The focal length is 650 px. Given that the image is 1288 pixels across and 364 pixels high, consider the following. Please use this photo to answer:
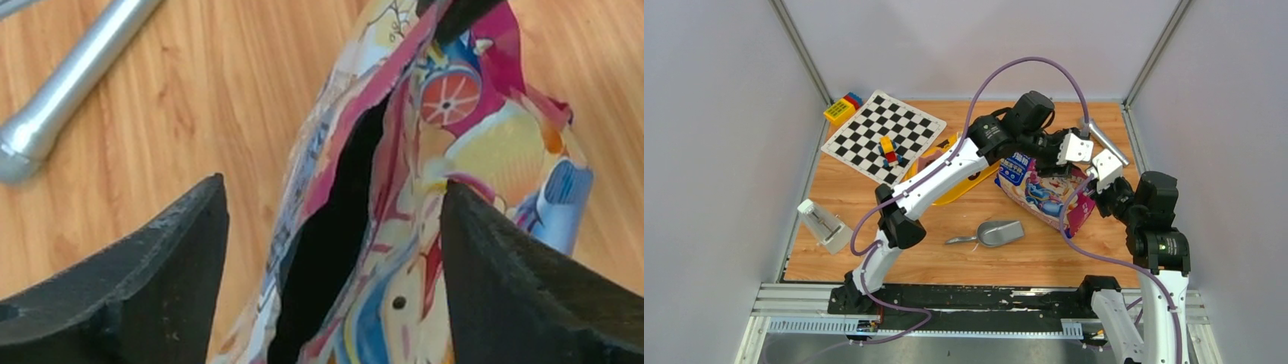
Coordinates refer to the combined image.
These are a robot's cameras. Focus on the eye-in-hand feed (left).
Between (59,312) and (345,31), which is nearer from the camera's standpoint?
(59,312)

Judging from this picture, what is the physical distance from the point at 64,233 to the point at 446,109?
44.4cm

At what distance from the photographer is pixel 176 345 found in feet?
0.34

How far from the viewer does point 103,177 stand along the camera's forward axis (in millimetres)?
551

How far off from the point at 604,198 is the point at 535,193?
7.15 inches

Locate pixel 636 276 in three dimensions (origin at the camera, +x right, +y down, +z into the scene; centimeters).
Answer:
(18.9, 5.7, 38.8)

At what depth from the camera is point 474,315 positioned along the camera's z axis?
11.5 centimetres

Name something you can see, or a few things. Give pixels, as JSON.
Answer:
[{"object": "bag", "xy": [396, 304]}]

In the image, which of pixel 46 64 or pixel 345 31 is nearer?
pixel 345 31

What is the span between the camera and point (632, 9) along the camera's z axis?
400 mm

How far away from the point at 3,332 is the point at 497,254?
6.9 centimetres

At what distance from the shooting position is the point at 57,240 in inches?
22.19

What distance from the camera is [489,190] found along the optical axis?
0.756ft

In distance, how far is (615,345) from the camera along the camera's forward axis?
0.206ft

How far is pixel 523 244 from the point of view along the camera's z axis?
0.10m

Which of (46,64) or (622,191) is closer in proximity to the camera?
(622,191)

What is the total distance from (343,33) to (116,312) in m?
0.42

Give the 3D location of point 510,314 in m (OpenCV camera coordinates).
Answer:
(0.027, 0.019, 0.093)
